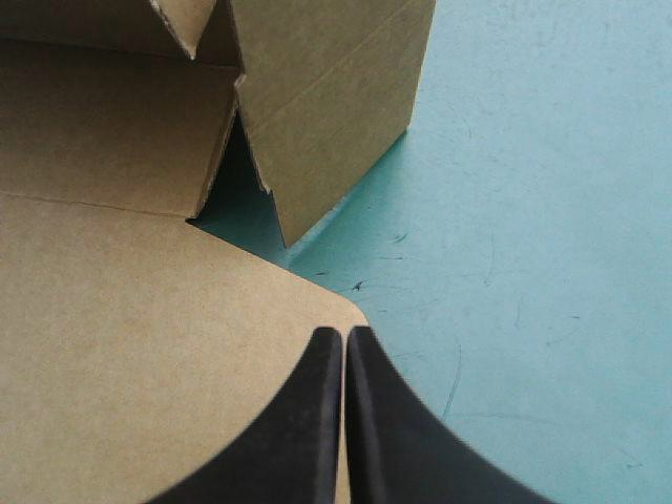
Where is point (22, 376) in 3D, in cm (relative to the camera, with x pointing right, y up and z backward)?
(-13.2, -6.3, -22.1)

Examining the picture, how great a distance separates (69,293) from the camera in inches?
9.29

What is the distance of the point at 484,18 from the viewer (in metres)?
0.308

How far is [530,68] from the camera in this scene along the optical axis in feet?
0.968

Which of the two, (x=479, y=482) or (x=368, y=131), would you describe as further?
(x=368, y=131)

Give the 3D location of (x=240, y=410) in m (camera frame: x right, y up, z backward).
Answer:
(-0.039, -0.075, -0.215)

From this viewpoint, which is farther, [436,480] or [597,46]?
[597,46]

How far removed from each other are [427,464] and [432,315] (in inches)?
6.90

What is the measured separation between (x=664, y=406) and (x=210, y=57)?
27.8 centimetres

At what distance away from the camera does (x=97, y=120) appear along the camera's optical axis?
0.277 m

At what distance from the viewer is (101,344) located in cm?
22.6

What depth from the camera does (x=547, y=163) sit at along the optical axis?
0.272 metres

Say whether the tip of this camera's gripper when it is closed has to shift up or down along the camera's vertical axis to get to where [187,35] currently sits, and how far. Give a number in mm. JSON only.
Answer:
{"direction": "up", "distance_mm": 86}

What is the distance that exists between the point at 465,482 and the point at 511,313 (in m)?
0.189

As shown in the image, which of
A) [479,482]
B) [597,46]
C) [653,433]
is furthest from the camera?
[597,46]

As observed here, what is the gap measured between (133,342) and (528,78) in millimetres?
246

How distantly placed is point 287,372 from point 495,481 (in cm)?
16.5

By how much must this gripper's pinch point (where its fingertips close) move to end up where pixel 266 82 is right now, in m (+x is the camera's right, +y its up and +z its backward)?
(-0.021, 0.073, -0.024)

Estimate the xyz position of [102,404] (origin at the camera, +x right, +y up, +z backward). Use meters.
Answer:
(-0.096, -0.073, -0.216)

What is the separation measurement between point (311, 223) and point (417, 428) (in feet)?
0.579

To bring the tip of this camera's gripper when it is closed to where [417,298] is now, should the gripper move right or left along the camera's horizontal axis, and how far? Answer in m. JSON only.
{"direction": "right", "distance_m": 0.037}

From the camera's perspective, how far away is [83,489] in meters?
0.202

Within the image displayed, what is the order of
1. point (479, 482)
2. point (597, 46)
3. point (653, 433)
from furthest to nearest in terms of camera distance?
point (597, 46) → point (653, 433) → point (479, 482)

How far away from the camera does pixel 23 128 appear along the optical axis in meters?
0.275

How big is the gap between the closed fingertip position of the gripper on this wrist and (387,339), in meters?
0.116

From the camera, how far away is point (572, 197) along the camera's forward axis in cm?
26.4

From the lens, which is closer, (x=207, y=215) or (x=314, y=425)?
(x=314, y=425)
